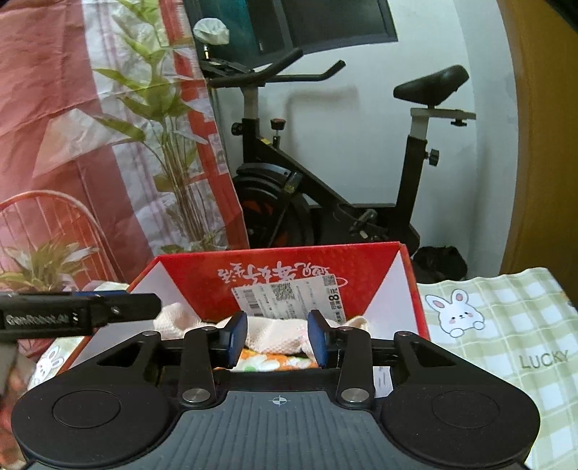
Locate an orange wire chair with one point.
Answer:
(54, 224)

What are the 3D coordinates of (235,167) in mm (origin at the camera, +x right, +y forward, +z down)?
(-164, 1040, -343)

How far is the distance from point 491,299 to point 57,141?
88.9cm

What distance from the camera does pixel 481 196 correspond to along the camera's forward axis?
776mm

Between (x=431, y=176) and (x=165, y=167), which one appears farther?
(x=431, y=176)

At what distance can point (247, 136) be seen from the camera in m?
0.940

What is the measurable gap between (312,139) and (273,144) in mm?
272

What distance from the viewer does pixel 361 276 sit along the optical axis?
0.277m

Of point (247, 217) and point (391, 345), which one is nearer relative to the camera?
point (391, 345)

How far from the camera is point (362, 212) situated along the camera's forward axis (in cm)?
77.1

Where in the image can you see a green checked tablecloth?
[505, 325]

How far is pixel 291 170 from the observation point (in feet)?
3.107

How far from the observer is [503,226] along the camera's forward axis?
536mm

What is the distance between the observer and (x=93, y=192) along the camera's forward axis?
53.9 centimetres

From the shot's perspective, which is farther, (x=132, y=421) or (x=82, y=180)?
(x=82, y=180)

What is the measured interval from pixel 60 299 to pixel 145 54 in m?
0.801

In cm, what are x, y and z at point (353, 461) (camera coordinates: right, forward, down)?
(1.4, 3.7, 3.8)

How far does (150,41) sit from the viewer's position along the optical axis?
0.553 metres

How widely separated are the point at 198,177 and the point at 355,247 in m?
0.691
